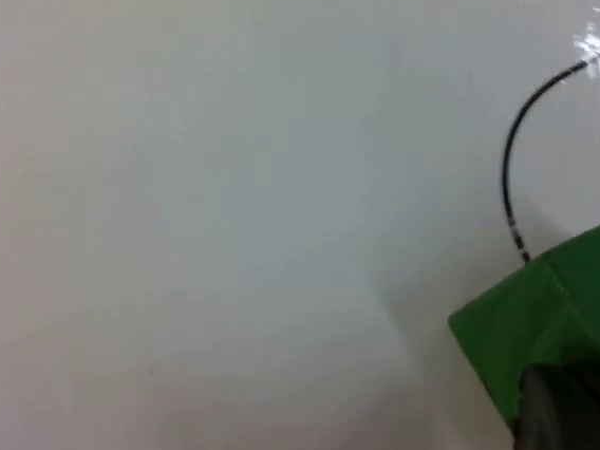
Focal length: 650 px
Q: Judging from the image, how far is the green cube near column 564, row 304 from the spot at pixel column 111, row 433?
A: about 9.8cm
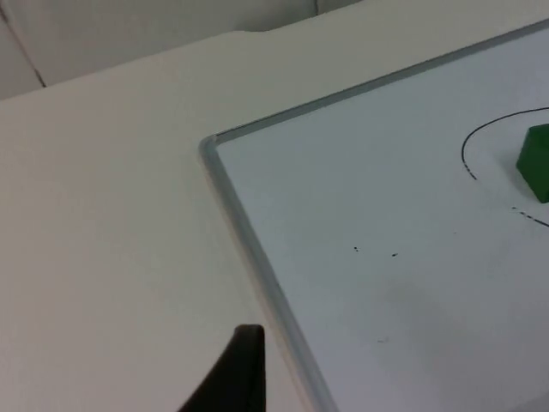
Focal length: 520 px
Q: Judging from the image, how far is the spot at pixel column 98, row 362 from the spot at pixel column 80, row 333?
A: about 3.4cm
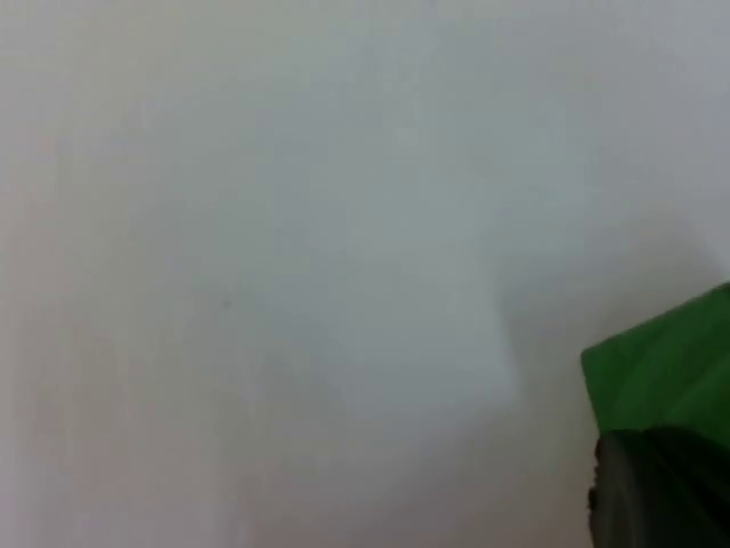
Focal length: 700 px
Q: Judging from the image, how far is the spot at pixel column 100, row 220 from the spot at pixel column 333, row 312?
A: about 5.2cm
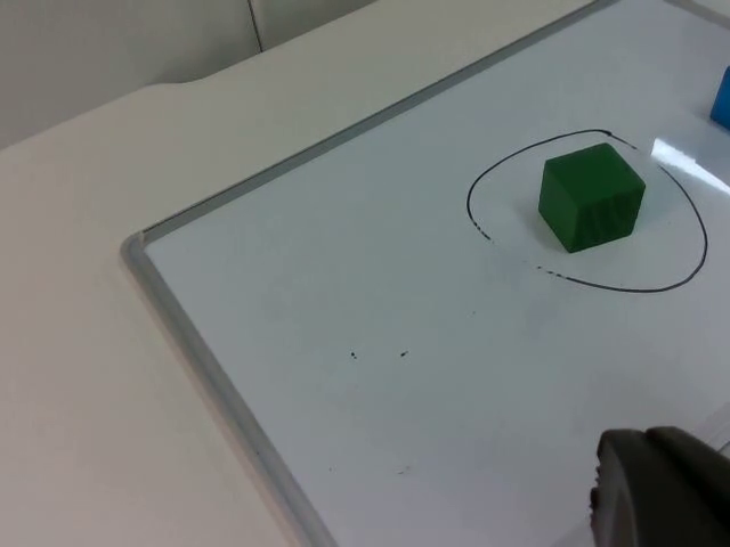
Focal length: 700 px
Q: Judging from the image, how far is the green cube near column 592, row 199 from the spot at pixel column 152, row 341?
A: about 31.4cm
